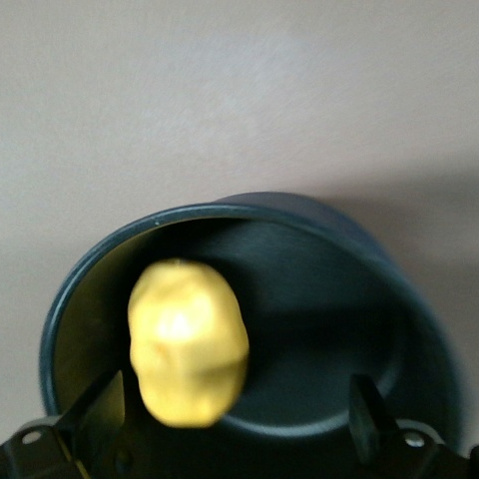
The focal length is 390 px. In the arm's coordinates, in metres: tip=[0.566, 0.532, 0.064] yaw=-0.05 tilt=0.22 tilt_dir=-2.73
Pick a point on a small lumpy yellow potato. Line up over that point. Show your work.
Small lumpy yellow potato: pixel (190, 343)
Where the gripper would land: (254, 348)
Error right in the image ~ -0.025 m
Error up in the image ~ 0.011 m
Image right, in the arm's axes = (cos(yaw), sin(yaw)) = (cos(-0.05), sin(-0.05)) = (0.999, -0.050)
Image up, in the arm's axes = (-sin(yaw), cos(yaw)) = (0.050, 0.999)
Move = error right * image right + error up * image up = -0.025 * (0.999, -0.050) + 0.011 * (0.050, 0.999) = (-0.024, 0.012) m
Goal = tip + move = (0.566, 0.532) + (-0.024, 0.012) = (0.542, 0.544) m
Distance to move = sqrt((-0.024)**2 + 0.012**2) = 0.027 m
Lined up to begin with (within 0.02 m)? 0.027 >= 0.02, so no
